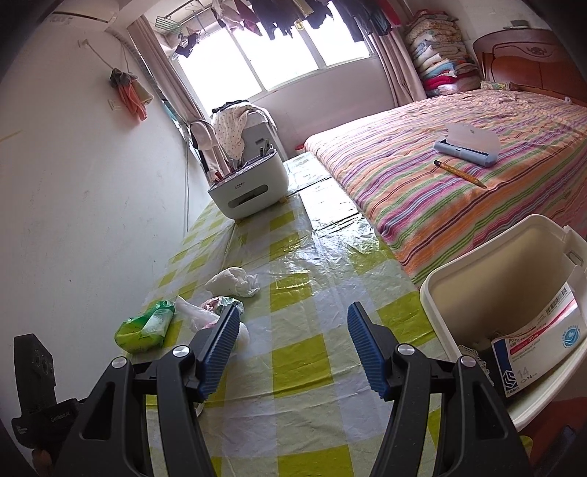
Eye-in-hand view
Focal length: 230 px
Question: I wonder if the point at column 124, row 195 is further away from the camera than the striped bed seen at column 459, row 184. (Use absent if it's out of view.)
Answer: Yes.

